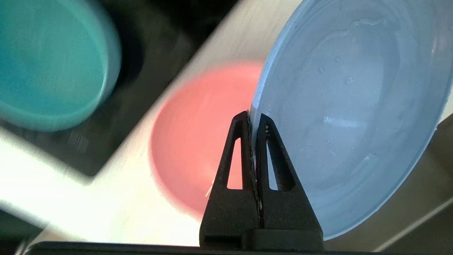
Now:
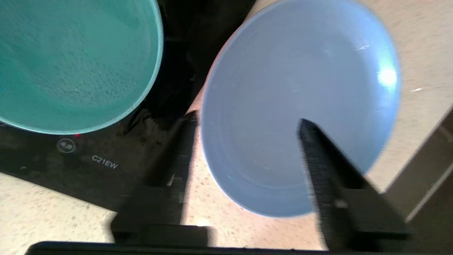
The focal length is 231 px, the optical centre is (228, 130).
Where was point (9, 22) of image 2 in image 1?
[15, 35]
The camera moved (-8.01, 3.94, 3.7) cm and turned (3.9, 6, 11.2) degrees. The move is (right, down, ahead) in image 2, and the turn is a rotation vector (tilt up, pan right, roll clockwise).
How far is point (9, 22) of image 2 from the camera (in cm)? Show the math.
In image 1: (15, 35)
Lens distortion: small
Corrected for the turn = (15, 35) rotated by (-3.9, -6, -11.2) degrees = (-44, 92)
Disparity in y = 92 - 22 = 70 px
Pixels from centre = 92 - 130 = -38 px
Depth = (focal length * move down - pixels from centre * move ahead) / disparity = (231 * 3.94 - (-38) * 3.7) / 70 = (910.14 - (-140.6)) / 70 = 1050.74 / 70 = 15.0 cm
